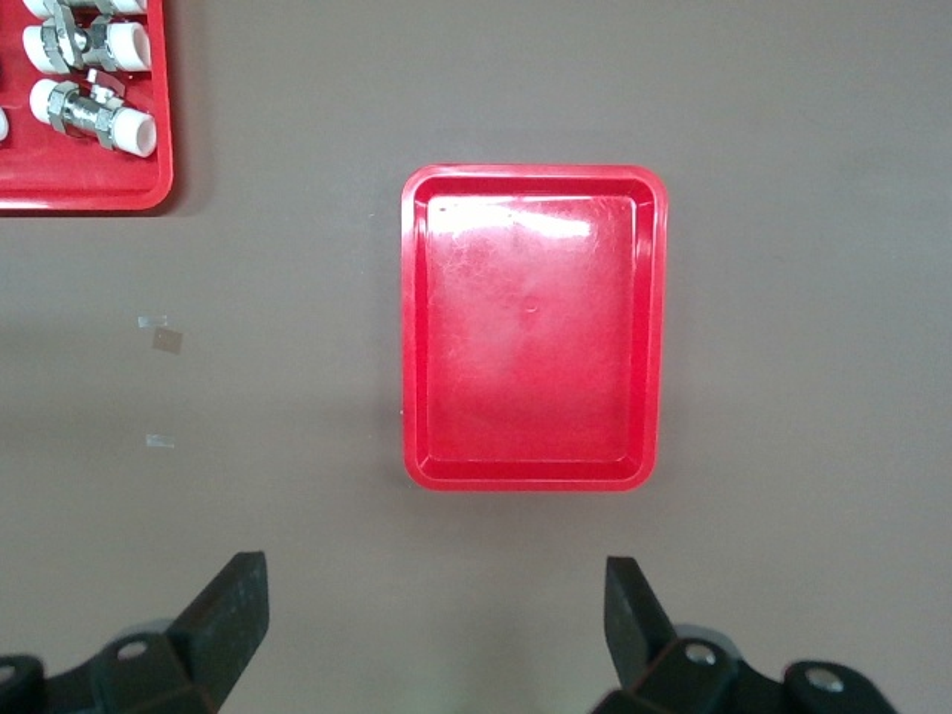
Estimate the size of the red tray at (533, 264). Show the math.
Physical size: about 32.8 cm
Edge pixels: (534, 165), (534, 490)
Size in pixels = 490 - 165 = 325 px
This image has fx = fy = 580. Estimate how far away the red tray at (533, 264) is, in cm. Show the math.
Depth = focal length * physical size / size in pixels = 580 * 32.8 / 325 = 58.5 cm
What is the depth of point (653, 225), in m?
0.569
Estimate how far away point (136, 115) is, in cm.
54.5
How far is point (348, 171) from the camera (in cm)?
59.0
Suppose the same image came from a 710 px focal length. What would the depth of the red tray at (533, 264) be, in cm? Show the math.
Depth = focal length * physical size / size in pixels = 710 * 32.8 / 325 = 71.7 cm
